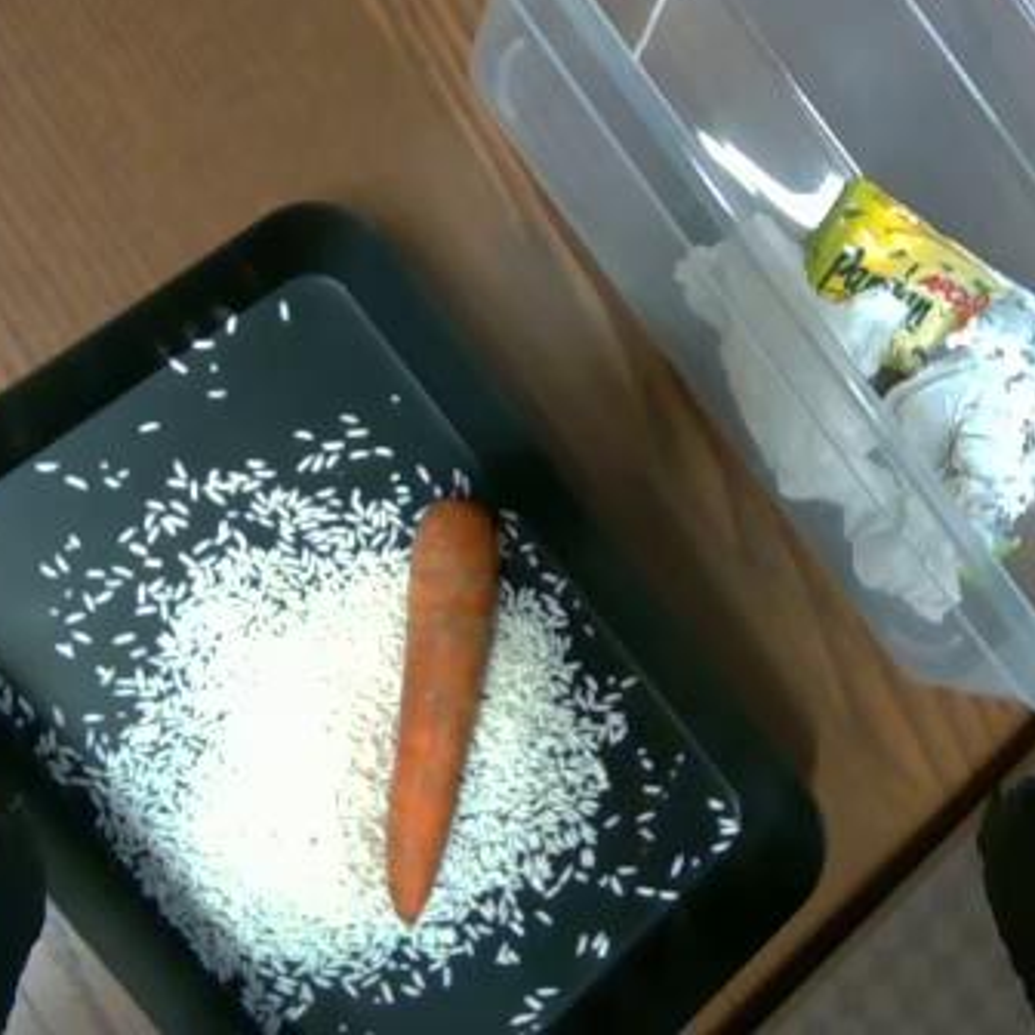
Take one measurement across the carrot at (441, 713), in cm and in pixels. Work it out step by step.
True span ~ 12.8 cm
Opposite edges: (423, 908), (461, 500)
Span in pixels = sqrt((461 - 423)**2 + (908 - 500)**2) = 410 px
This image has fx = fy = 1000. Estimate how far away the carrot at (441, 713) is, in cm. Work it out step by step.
Depth = focal length * true span / span in pixels = 1000 * 12.8 / 410 = 31.2 cm
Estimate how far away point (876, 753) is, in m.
0.370
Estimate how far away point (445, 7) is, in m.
0.362
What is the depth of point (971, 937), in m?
0.370
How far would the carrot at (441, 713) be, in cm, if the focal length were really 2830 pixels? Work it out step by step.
Depth = focal length * true span / span in pixels = 2830 * 12.8 / 410 = 88.4 cm
